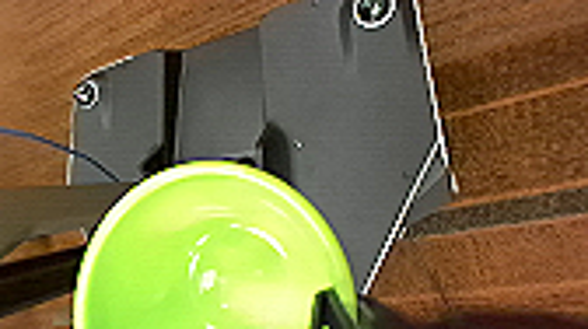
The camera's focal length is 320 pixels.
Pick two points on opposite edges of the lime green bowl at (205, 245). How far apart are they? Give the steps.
Actual span ≈ 10.4 cm
Opposite edges: (89, 245), (337, 245)
Apparent span = 337 − 89 = 248 px
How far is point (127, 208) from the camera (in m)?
0.135
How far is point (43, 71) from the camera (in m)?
0.906
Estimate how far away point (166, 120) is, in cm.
55.1
